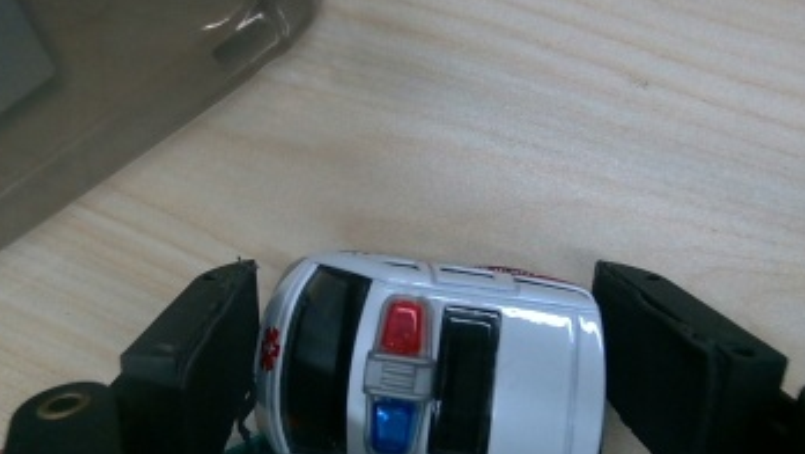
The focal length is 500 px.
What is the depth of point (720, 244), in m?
0.107
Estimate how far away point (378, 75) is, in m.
0.122
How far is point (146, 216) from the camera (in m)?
0.120
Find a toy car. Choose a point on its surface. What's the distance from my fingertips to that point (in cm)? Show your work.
Where the fingertips would meet: at (420, 288), depth: about 11.2 cm
Toy car: at (431, 360), depth: about 6.7 cm
Forward = object depth - fingertip depth = 6.7 - 11.2 = -4.5 cm
Right of the fingertips: about -0.2 cm
Down from the fingertips: about 0.7 cm
Distance = sqrt(forward^2 + right^2 + down^2) = sqrt((-4.5)^2 + (-0.2)^2 + 0.7^2) = 4.6 cm
